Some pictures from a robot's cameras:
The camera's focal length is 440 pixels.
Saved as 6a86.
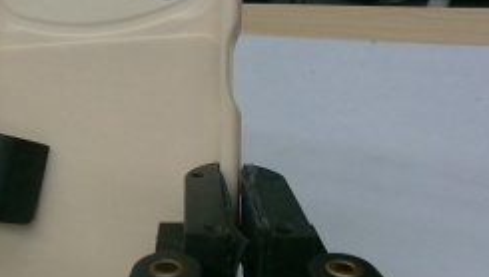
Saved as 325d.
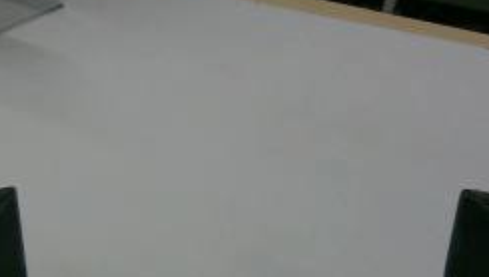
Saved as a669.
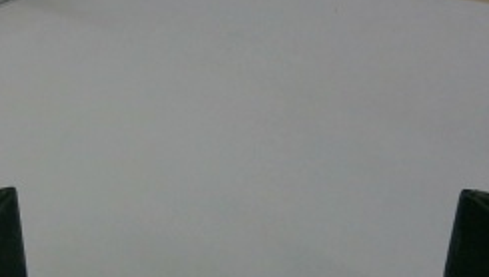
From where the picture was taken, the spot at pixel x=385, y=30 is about 0.324 m away.
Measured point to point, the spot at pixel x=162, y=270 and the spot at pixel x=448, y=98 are 0.191 m apart.
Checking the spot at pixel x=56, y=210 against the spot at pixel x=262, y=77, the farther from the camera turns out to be the spot at pixel x=262, y=77.
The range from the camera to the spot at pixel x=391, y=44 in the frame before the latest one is 0.370 m.
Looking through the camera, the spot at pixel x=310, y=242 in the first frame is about 0.073 m away.
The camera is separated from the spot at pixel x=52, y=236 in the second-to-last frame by 0.192 m.
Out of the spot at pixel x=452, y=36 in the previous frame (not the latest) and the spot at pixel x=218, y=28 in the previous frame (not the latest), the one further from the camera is the spot at pixel x=452, y=36 in the previous frame (not the latest).
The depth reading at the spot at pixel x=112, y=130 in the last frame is 0.226 m.
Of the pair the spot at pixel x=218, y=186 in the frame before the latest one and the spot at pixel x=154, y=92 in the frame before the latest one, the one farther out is the spot at pixel x=154, y=92 in the frame before the latest one.
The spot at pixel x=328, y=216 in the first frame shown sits 0.251 m from the camera.
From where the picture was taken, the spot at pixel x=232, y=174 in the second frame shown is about 0.236 m away.
